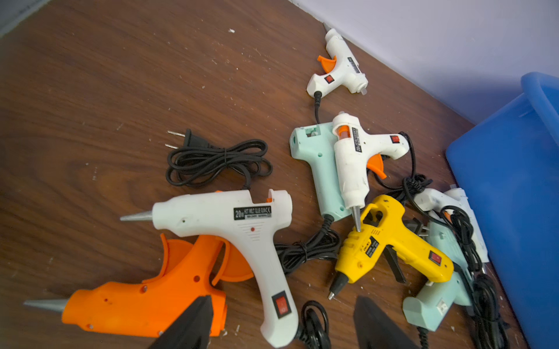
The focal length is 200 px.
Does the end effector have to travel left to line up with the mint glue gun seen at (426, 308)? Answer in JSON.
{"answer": false}

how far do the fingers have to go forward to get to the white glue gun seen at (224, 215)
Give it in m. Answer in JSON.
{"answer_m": 0.058}

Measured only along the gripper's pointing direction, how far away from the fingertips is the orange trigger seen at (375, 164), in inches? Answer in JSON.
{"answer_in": 6.3}

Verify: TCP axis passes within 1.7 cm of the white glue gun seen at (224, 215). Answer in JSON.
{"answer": false}

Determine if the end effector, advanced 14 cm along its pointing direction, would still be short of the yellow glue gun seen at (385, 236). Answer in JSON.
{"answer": false}

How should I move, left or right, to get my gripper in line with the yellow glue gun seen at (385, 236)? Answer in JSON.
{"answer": "right"}

